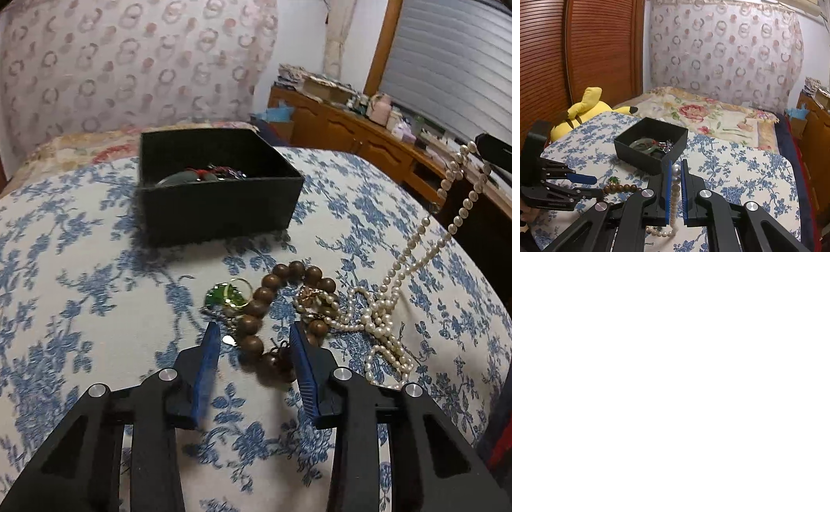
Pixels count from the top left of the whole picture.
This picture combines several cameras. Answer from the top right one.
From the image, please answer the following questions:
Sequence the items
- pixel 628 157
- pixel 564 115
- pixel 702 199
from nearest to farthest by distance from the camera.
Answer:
pixel 702 199 → pixel 628 157 → pixel 564 115

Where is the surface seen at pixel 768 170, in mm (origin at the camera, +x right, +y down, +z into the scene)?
(233, 111, 307)

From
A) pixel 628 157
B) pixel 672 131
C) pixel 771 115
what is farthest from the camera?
pixel 771 115

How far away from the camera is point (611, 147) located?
1.231 ft

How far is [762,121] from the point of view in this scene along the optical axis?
112.6 centimetres

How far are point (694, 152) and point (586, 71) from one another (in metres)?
0.96

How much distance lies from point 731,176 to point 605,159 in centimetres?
29.9

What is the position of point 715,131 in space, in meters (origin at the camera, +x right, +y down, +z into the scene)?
(0.279, 0.037, 0.994)

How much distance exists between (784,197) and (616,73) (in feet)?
4.45

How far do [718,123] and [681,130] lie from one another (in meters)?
0.80

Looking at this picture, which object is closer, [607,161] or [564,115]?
[607,161]

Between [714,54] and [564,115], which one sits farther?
[714,54]

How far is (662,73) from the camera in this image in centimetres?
228.7

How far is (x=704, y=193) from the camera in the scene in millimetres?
77

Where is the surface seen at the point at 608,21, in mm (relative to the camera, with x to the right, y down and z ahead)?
(-520, -826, 881)

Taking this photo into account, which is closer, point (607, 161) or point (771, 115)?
point (607, 161)

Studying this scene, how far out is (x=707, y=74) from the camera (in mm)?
2033

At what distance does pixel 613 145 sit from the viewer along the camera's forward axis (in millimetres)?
384

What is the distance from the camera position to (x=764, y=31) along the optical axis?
141.7 centimetres

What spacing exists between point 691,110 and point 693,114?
0.276ft

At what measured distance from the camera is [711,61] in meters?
1.93

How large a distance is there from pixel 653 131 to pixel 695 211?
0.35 meters

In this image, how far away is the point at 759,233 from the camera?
1.76 inches
